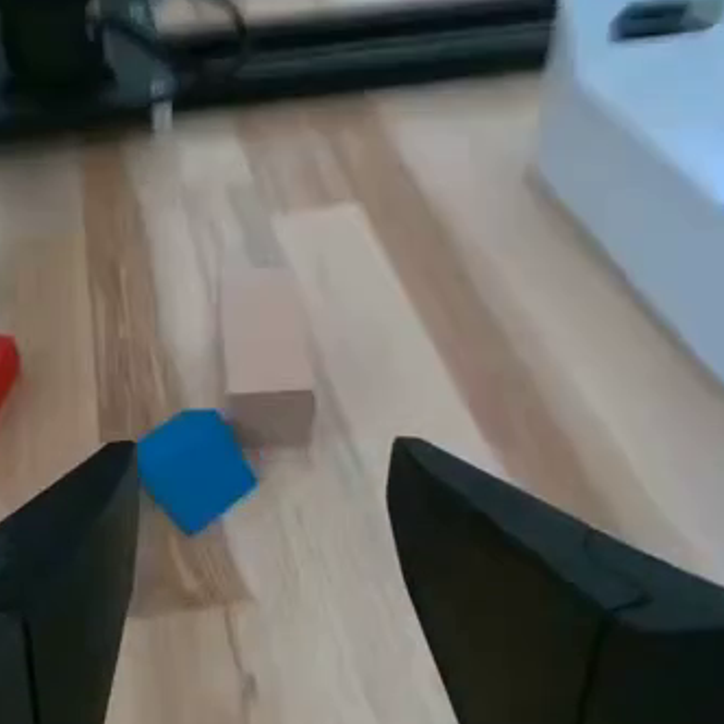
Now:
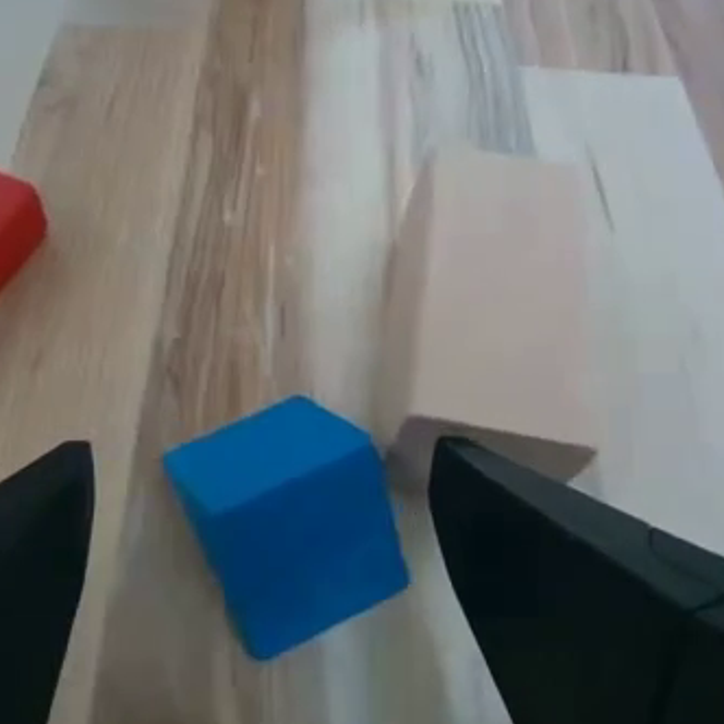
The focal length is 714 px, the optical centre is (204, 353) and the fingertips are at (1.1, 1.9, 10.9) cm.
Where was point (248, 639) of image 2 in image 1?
[183, 527]
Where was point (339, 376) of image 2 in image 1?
[201, 394]
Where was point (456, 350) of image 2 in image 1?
[250, 360]
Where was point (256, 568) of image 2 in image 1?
[178, 482]
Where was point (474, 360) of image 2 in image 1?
[259, 363]
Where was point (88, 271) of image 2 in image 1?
[49, 377]
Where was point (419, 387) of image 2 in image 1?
[235, 379]
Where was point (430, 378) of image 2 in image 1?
[239, 375]
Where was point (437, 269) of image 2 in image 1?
[235, 328]
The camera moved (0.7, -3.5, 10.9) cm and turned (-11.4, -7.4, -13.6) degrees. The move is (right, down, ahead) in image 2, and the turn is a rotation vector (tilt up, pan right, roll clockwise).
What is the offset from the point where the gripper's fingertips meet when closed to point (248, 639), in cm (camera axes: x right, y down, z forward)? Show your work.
In image 1: (183, 527)
Lens distortion: small
Corrected for the turn = (183, 527) rotated by (11.4, 7.4, 13.6) degrees = (251, 384)
Disparity in y = 384 − 639 = -255 px
Pixels from centre = 384 − 353 = 31 px
Depth = (focal length × move down − pixels from centre × move ahead) / disparity = (714 × (-3.5) − 31 × 10.9) / (-255) = (-2499 − 337.9) / (-255) = -2836.9 / (-255) = 11.1 cm
Right of the camera = (x − centre x) × depth / focal length = (248 − 204) × 11.1 / 714 = 0.7 cm
Down from the camera = (y − centre y) × depth / focal length = (639 − 353) × 11.1 / 714 = 4.4 cm
Offset = (right, down, depth) − fingertips = (0.7, 4.4, 11.1) − (1.1, 1.9, 10.9) = (-0.4, 2.5, 0.2) cm
Between the fingers? no
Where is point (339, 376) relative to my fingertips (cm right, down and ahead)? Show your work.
In image 1: (201, 394)
Lens distortion: small
Corrected for the turn = (201, 394) rotated by (11.4, 7.4, 13.6) degrees = (301, 261)
Disparity in y = 261 − 376 = -115 px
Pixels from centre = 261 − 353 = -92 px
Depth = (focal length × move down − pixels from centre × move ahead) / disparity = (714 × (-3.5) − (-92) × 10.9) / (-115) = (-2499 − (-1002.8)) / (-115) = -1496.2 / (-115) = 13.0 cm
Right of the camera = (x − centre x) × depth / focal length = (339 − 204) × 13.0 / 714 = 2.5 cm
Down from the camera = (y − centre y) × depth / focal length = (376 − 353) × 13.0 / 714 = 0.4 cm
Offset = (right, down, depth) − fingertips = (2.5, 0.4, 13.0) − (1.1, 1.9, 10.9) = (1.4, -1.5, 2.1) cm
Between the fingers? no
